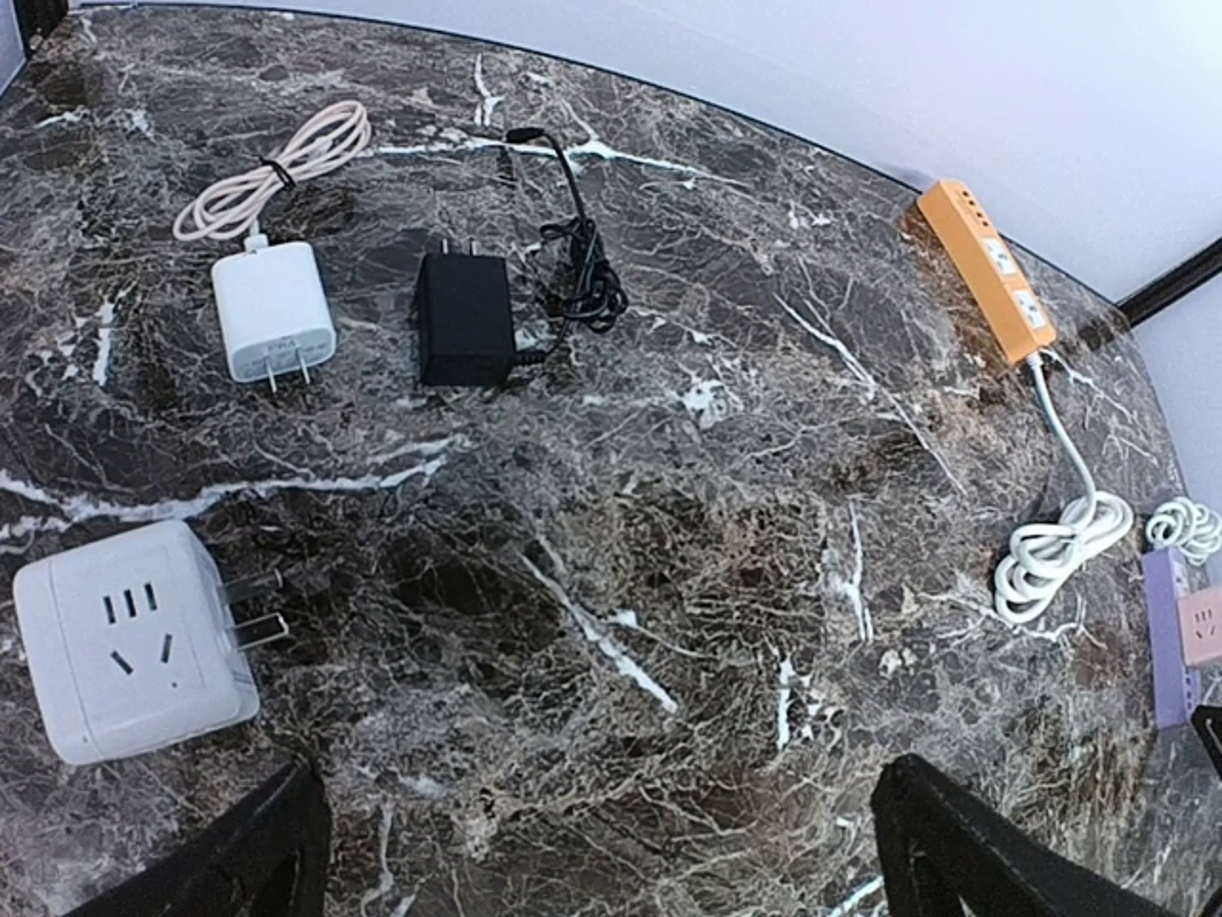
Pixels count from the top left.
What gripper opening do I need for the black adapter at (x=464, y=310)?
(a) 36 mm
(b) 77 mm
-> (a) 36 mm
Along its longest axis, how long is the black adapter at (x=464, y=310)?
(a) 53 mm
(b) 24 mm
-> (a) 53 mm
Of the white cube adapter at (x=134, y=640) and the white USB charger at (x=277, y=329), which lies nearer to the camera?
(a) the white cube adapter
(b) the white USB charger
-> (a) the white cube adapter
